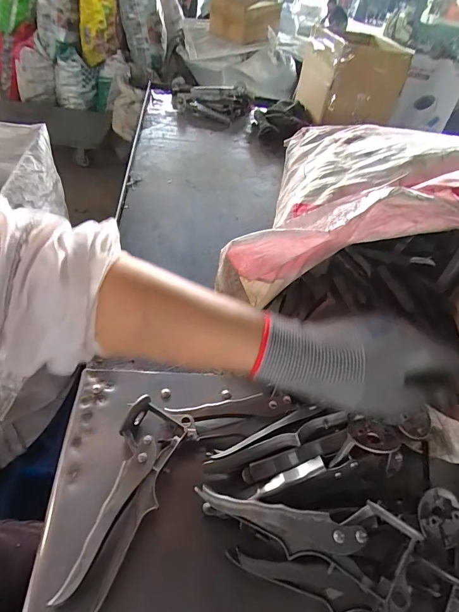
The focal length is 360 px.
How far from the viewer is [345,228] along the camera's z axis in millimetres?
292

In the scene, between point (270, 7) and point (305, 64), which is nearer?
point (305, 64)

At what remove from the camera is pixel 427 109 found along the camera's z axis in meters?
1.218

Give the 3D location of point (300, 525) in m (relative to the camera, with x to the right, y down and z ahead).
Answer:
(0.057, 0.176, 0.293)

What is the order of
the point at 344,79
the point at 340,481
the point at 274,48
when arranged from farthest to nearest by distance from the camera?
the point at 274,48, the point at 344,79, the point at 340,481

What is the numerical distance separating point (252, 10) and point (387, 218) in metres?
2.440

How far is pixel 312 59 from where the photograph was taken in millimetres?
1193

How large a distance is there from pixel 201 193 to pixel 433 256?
1.533 feet

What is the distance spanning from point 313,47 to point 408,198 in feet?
3.802

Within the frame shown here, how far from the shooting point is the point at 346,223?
0.284 m

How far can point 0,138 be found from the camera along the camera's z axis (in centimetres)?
121.6

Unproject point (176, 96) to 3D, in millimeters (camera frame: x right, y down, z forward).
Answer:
(-166, -651, 1133)

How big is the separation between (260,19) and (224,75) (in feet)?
1.176

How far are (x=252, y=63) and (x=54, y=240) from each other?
2.497 metres

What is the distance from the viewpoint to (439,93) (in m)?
1.171

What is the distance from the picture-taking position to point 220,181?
2.745 ft

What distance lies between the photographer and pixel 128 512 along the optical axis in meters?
0.317

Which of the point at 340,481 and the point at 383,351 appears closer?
the point at 383,351

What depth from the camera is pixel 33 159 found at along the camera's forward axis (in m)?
1.051

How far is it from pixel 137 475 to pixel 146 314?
161mm

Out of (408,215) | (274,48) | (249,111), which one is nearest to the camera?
(408,215)

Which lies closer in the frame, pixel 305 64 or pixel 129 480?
pixel 129 480

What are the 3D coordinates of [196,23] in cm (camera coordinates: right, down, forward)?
(-19.3, -167.7, 216.3)
